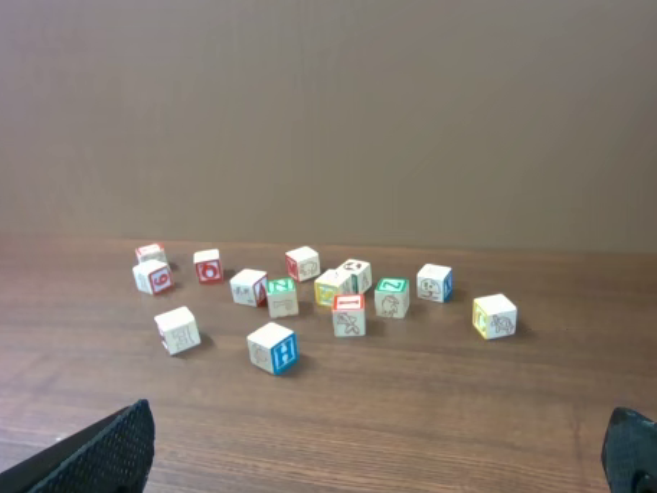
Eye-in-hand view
(1) i need the depth for the lone yellow-green cube
Round it.
Solution: 43 centimeters
(2) For a two-finger grasp, how wide is the lone yellow-green cube? Round it.
Solution: 4 centimeters
